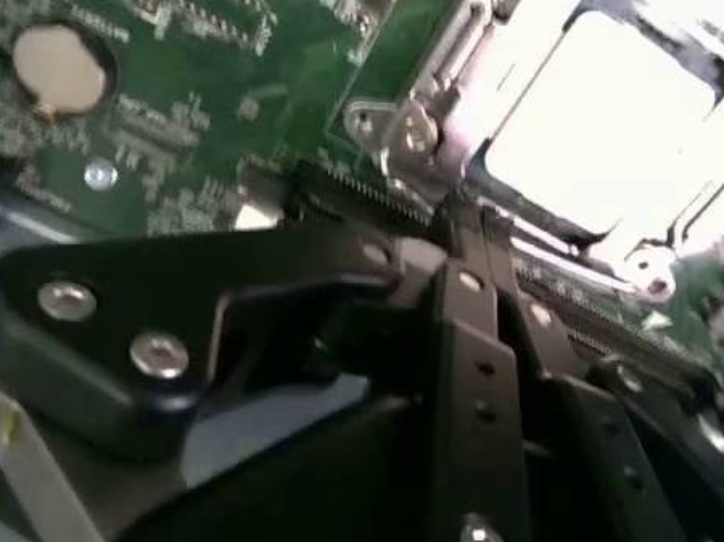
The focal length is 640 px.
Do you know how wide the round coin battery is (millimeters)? 21 mm
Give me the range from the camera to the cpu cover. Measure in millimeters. 140 mm
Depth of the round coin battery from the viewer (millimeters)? 144 mm
